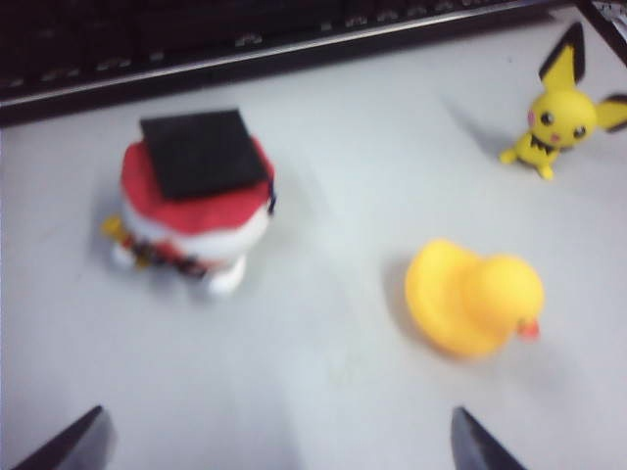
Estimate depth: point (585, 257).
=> about 8.8 inches
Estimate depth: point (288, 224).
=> about 7.9 inches
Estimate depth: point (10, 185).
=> about 7.3 inches
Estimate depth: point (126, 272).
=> about 6.8 inches
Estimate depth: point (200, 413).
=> about 5.9 inches
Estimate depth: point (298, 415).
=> about 6.1 inches
